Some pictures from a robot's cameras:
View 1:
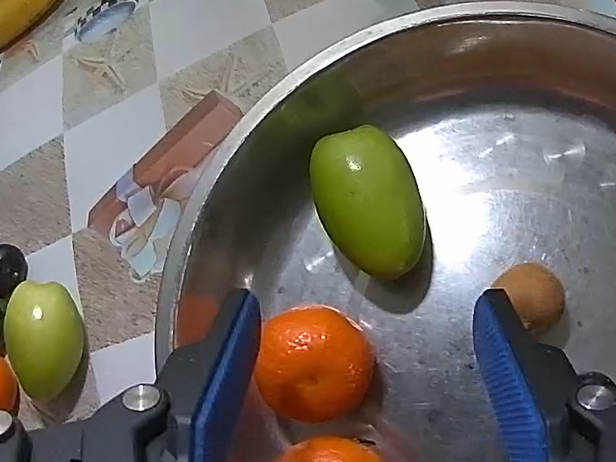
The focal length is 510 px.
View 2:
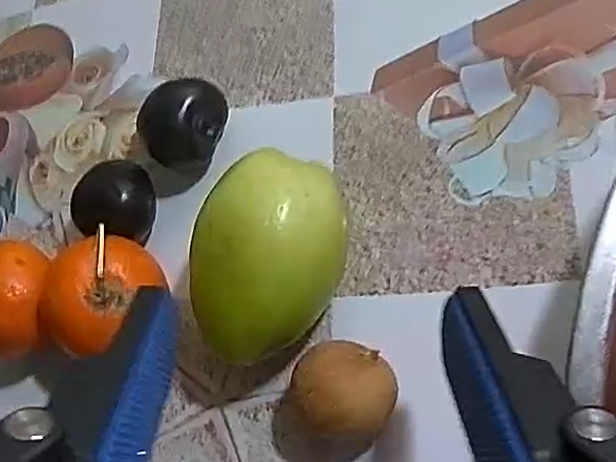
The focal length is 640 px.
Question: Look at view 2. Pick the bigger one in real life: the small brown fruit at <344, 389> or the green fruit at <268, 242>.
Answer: green fruit

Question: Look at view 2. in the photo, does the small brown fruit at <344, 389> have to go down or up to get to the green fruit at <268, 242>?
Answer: up

